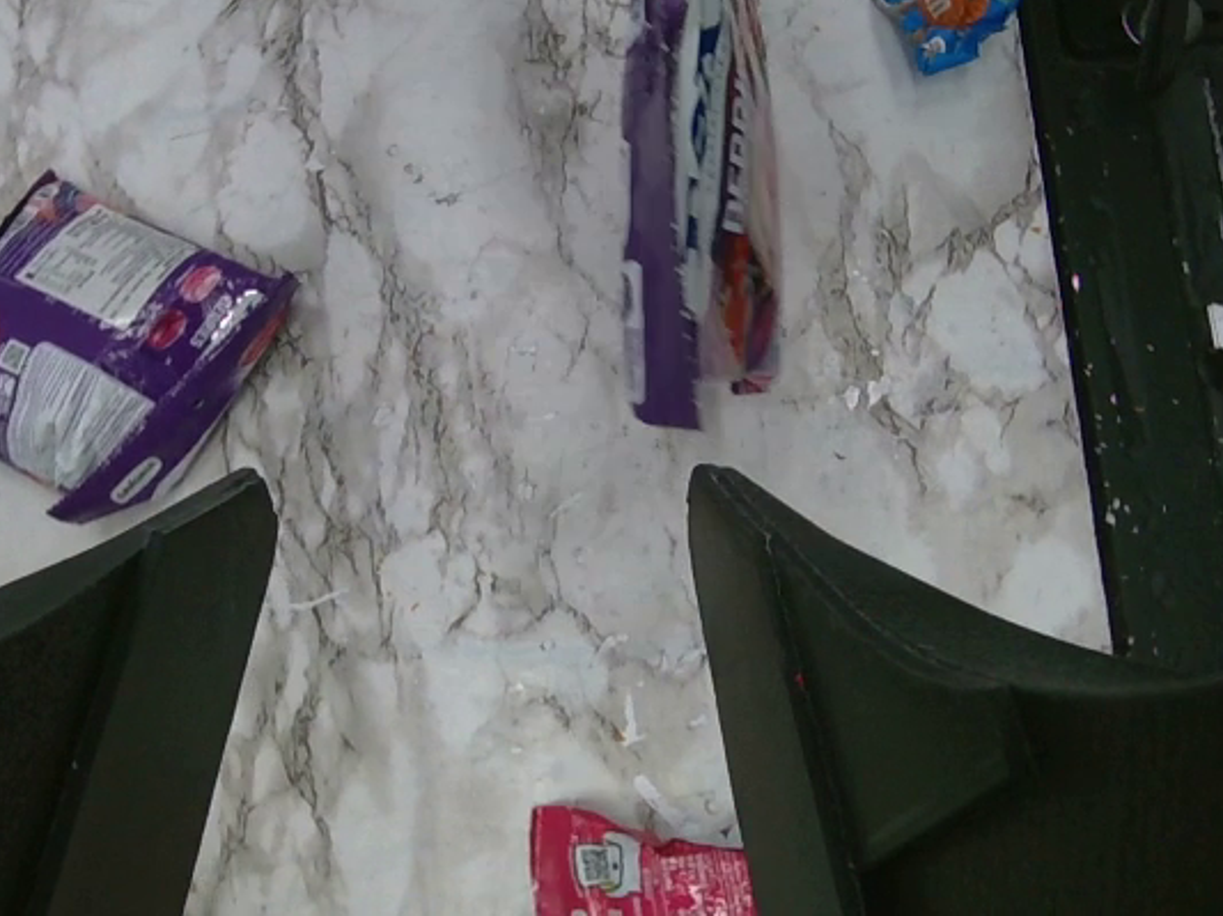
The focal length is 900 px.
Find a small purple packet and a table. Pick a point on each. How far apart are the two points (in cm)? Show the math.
Small purple packet: pixel (90, 343), depth ≈ 35.6 cm
Table: pixel (400, 159), depth ≈ 40.4 cm
Difference in the image plane ≈ 14.4 cm
Depth difference = 40.4 - 35.6 = 4.8 cm
Total distance = √(difference in the image plane² + depth difference²) = √(14.4² + 4.8²) = 15.2 cm
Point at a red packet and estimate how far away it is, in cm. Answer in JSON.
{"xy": [639, 868], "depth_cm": 31.3}
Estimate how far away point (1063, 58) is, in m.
0.374
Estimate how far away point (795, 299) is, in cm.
36.7
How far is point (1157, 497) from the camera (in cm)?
33.3
